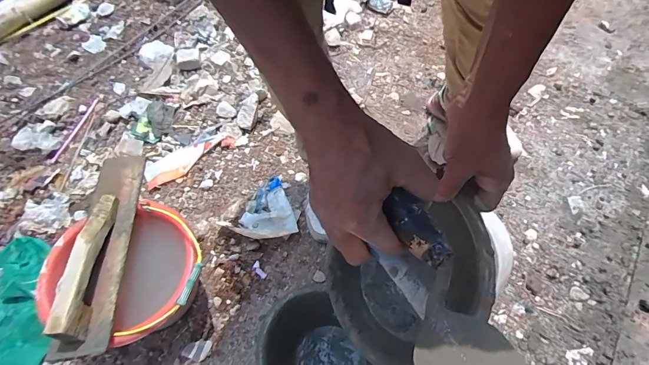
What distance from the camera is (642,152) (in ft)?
3.235

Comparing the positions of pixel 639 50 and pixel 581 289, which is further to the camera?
pixel 639 50

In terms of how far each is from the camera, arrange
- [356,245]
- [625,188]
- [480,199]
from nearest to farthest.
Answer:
[356,245] < [480,199] < [625,188]

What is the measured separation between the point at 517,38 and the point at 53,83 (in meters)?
1.498

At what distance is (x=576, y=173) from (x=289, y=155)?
31.55 inches

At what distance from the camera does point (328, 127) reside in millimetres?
264

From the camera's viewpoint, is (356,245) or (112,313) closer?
(356,245)

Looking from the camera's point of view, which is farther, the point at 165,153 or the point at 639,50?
the point at 639,50

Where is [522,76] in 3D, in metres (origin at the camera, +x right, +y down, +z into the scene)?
(0.189, -0.102, 0.334)

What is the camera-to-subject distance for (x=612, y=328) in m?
0.761

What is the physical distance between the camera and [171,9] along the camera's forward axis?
4.597 feet

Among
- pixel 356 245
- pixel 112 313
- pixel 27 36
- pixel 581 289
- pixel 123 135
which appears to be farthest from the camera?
pixel 27 36

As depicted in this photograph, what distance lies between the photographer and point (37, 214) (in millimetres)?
977

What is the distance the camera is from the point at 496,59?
13.05 inches

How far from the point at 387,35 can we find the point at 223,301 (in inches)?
41.12

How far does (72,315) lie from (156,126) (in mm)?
661

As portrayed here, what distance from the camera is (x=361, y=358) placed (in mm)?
745

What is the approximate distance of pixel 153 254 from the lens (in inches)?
27.47

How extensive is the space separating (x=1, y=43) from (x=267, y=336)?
5.310 feet

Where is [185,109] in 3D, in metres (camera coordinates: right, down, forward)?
(-0.447, -0.236, 1.123)

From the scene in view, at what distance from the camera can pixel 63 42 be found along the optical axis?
1.356 m

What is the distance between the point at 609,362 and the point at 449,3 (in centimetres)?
81.1

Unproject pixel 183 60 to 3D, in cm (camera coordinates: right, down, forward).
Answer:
(-48.9, -42.4, 120.9)
